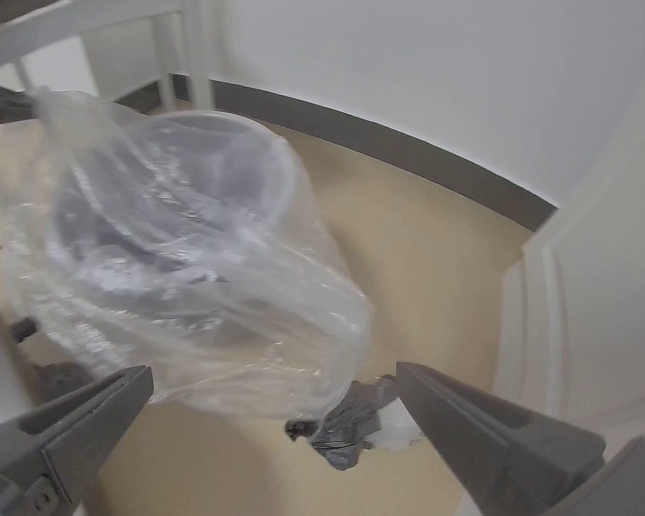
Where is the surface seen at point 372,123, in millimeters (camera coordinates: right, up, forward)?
(130, 320, 600)

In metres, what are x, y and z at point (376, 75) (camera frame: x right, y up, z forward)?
(0.134, 0.397, 0.510)

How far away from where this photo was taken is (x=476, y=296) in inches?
18.78

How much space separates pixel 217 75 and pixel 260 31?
209mm

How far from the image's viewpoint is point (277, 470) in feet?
0.899

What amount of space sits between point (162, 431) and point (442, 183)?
2.445ft

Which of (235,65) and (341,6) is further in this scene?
(235,65)

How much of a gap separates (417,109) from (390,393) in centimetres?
55.6

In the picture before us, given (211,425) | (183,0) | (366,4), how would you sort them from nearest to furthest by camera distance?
(183,0) < (211,425) < (366,4)

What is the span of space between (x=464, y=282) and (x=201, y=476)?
523mm

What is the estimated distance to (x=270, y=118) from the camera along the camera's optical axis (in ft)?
2.255

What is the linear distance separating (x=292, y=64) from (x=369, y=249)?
487mm

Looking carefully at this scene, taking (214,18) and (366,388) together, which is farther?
(214,18)

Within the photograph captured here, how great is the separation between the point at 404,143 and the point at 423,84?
147 millimetres

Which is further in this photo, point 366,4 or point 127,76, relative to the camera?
point 127,76

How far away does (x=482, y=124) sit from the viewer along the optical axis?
1.633 feet

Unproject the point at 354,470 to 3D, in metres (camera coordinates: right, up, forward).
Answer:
(0.051, -0.269, 0.291)

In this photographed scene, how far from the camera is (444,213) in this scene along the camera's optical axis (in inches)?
23.25

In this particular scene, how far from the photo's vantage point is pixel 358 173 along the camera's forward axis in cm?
61.7

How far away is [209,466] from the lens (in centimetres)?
25.7

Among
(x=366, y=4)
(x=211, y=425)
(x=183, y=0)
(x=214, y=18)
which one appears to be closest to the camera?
(x=183, y=0)

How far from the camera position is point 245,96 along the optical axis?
661mm

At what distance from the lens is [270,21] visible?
18.83 inches
